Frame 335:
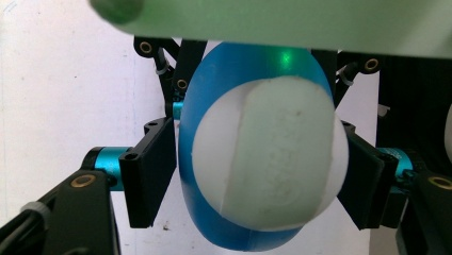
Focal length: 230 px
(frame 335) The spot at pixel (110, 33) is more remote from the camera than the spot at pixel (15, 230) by 24 cm.
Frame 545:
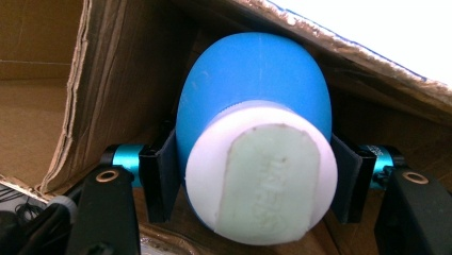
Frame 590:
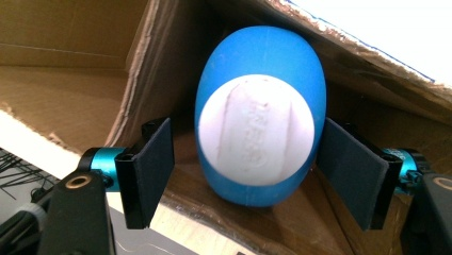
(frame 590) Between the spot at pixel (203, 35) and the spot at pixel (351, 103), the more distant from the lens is the spot at pixel (351, 103).
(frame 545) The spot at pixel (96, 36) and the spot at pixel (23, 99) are 11 cm apart.
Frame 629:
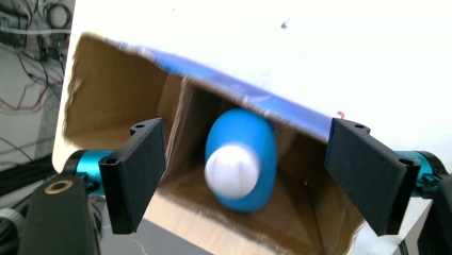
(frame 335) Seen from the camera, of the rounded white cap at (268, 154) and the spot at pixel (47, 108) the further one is the spot at pixel (47, 108).
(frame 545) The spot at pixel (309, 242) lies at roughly 14 cm from the camera.
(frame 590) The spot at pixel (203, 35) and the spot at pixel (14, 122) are 12 cm apart.
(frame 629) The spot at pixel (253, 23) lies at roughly 30 cm from the camera.
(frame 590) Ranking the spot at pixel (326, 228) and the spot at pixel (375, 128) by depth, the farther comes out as the spot at pixel (375, 128).
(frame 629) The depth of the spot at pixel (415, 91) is 27 cm.
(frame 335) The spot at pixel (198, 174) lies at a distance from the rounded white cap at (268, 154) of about 2 cm.
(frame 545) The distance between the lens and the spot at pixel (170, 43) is 16 cm.
